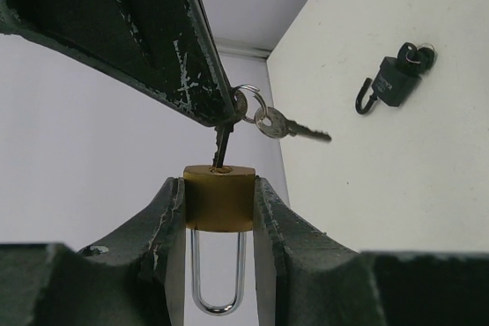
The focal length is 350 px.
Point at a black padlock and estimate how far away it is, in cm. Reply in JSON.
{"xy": [397, 77], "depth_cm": 44.6}
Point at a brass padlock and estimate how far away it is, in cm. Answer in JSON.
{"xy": [219, 194], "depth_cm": 13.7}
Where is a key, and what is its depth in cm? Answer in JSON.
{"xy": [280, 128], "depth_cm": 13.7}
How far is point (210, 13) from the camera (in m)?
0.799
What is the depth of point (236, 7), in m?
0.788
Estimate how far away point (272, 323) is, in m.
0.075
